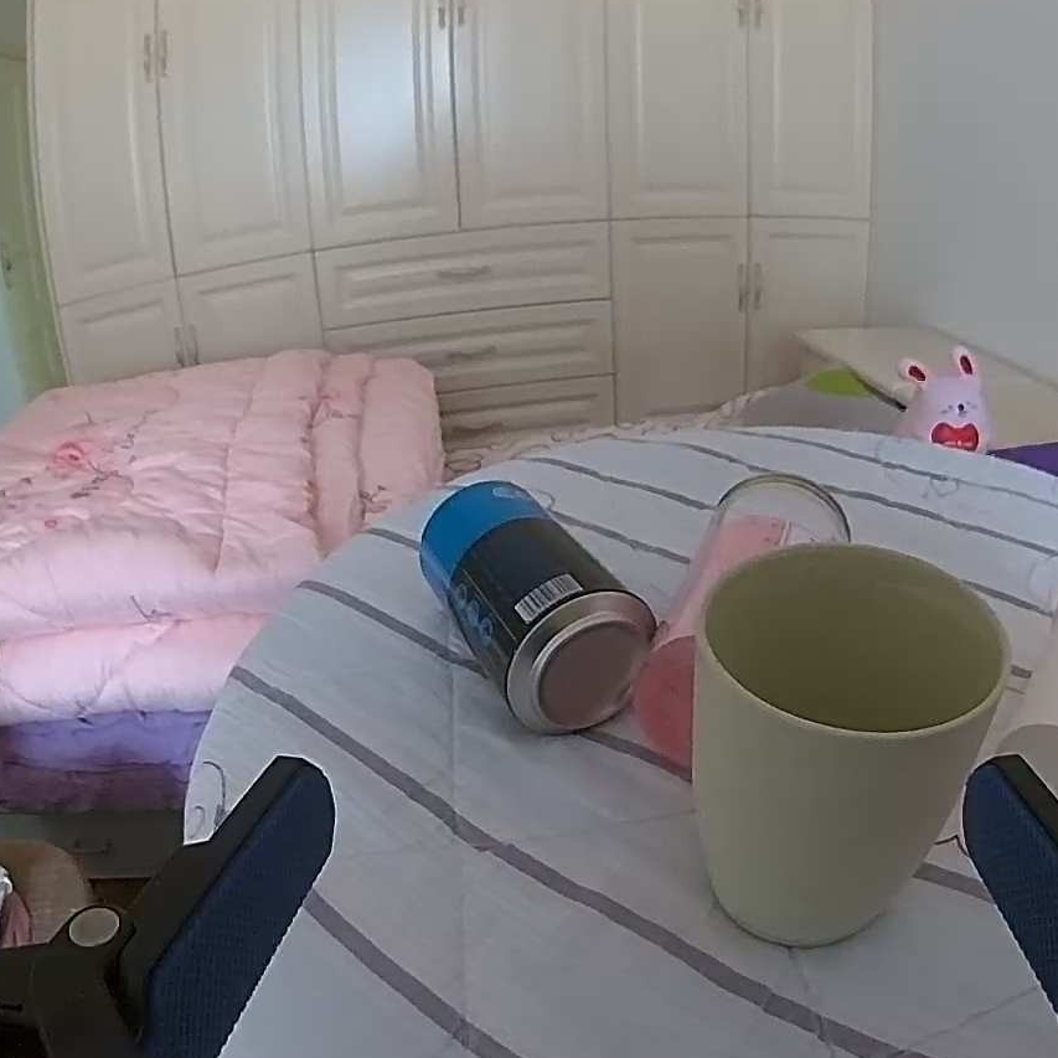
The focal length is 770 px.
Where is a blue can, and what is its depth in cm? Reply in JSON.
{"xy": [560, 635], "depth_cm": 26.6}
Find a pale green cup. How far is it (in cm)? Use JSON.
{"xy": [849, 675], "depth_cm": 21.4}
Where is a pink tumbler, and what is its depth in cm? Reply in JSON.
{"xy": [767, 512], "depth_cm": 31.5}
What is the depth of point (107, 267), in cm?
158.9
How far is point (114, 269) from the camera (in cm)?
159.9
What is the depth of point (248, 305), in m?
1.759
